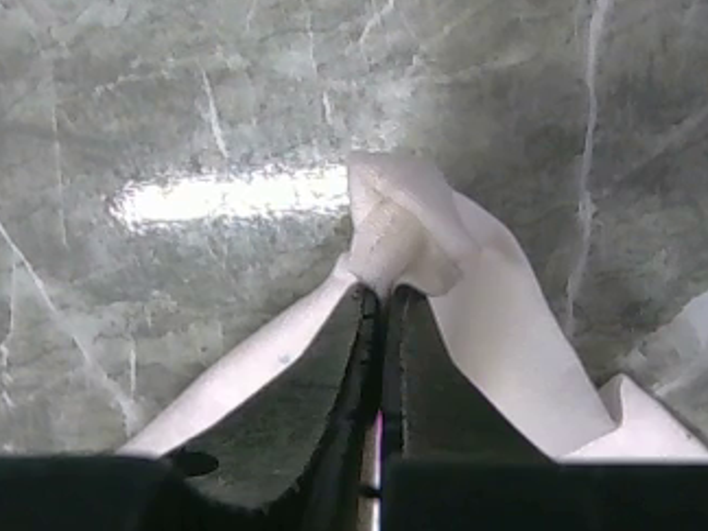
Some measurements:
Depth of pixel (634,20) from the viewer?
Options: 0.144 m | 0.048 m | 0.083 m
0.144 m

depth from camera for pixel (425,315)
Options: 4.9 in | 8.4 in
4.9 in

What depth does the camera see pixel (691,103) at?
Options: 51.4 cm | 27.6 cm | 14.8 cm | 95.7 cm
14.8 cm

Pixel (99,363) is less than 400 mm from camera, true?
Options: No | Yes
Yes

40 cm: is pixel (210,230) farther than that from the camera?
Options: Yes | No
No

